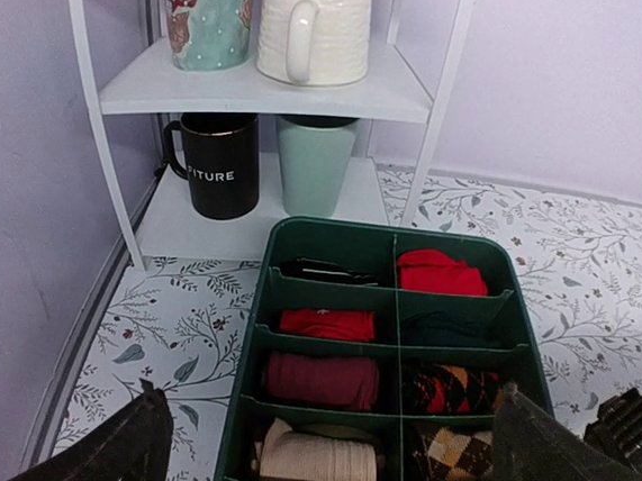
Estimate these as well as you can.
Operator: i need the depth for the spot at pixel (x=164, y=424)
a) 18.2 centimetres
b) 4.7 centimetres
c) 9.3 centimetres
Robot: c) 9.3 centimetres
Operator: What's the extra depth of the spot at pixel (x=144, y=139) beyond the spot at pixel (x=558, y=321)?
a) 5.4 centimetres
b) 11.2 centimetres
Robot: b) 11.2 centimetres
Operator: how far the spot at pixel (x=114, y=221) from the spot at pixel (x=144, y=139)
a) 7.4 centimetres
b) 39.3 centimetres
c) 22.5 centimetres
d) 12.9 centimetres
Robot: d) 12.9 centimetres
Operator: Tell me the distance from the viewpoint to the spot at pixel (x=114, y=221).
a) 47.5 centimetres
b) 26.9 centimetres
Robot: a) 47.5 centimetres
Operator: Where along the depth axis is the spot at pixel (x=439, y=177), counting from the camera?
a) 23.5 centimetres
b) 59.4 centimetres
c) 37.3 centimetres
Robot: b) 59.4 centimetres
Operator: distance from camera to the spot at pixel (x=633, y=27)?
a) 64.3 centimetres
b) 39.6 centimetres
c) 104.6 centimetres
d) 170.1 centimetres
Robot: b) 39.6 centimetres
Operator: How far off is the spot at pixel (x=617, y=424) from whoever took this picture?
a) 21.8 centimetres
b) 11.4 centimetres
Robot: b) 11.4 centimetres
